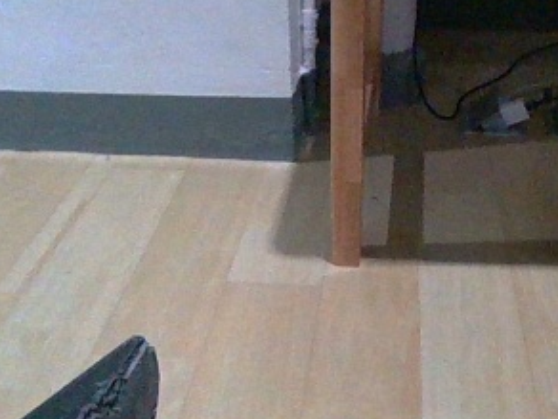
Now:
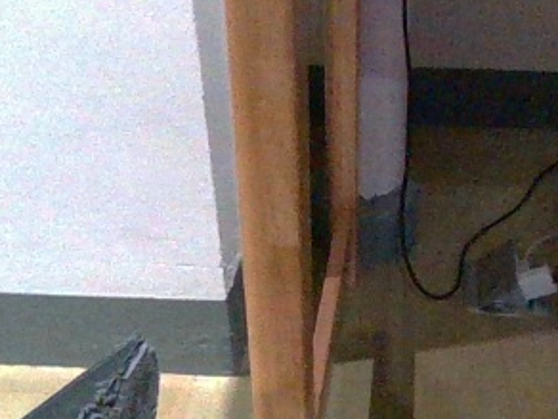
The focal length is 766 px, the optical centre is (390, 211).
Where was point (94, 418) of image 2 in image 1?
on the gripper
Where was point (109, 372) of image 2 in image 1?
on the gripper
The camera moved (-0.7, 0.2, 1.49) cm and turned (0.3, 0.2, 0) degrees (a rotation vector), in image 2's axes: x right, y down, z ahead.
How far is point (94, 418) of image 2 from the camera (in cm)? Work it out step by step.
In image 1: it moves with the camera, so can't triangulate
Estimated depth ≈ 8.3 cm
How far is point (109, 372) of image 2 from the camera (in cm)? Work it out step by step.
In image 1: it moves with the camera, so can't triangulate
Estimated depth ≈ 9.0 cm
